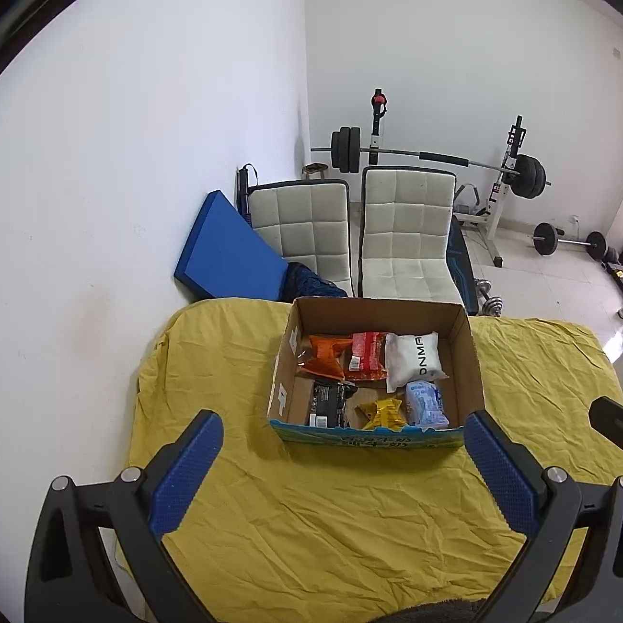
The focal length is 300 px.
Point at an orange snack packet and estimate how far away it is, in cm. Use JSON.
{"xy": [328, 349], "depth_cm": 53.6}
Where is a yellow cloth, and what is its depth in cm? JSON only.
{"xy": [293, 533], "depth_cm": 37.2}
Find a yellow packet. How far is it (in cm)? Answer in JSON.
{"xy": [381, 411], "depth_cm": 46.0}
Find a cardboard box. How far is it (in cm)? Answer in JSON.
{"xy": [314, 317], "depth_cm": 58.3}
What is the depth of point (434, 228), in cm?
116.5
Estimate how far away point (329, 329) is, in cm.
60.7
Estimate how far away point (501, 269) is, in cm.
188.8
